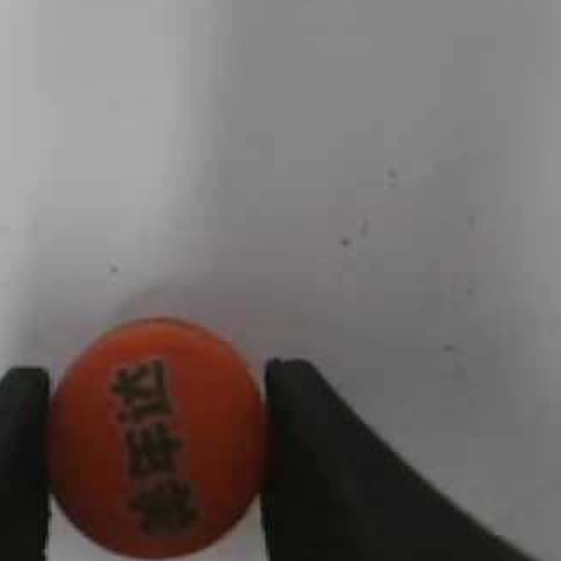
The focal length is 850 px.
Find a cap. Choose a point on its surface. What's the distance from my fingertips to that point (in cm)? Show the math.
Where the fingertips would meet: pixel (158, 432), depth ~ 12.1 cm
Cap: pixel (158, 461), depth ~ 10.1 cm
Ahead = object depth - fingertip depth = 10.1 - 12.1 = -2.0 cm
Right of the fingertips ~ 0.0 cm
Down from the fingertips ~ -0.1 cm
Distance = sqrt(ahead**2 + right**2 + down**2) = sqrt((-2.0)**2 + 0.0**2 + (-0.1)**2) = 2.0 cm
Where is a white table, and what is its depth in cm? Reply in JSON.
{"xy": [163, 78], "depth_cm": 12.4}
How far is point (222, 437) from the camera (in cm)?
10.3
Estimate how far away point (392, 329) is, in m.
0.122
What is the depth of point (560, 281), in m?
0.120
